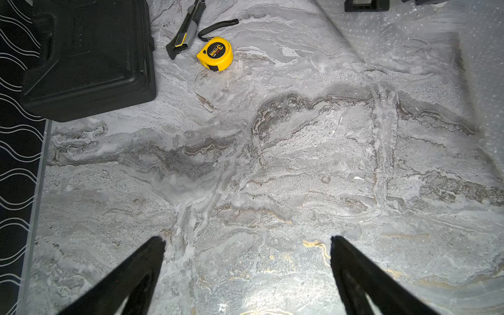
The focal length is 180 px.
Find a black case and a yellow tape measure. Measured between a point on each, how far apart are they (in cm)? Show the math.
Black case: at (92, 75), depth: about 28.3 cm
Yellow tape measure: at (214, 56), depth: about 32.5 cm
Gap across the image: about 19.6 cm
Depth gap = 32.5 - 28.3 = 4.2 cm
Total distance = sqrt(gap across the image^2 + depth gap^2) = sqrt(19.6^2 + 4.2^2) = 20.0 cm
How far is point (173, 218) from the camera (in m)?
0.281
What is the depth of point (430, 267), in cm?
24.3
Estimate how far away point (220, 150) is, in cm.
30.4
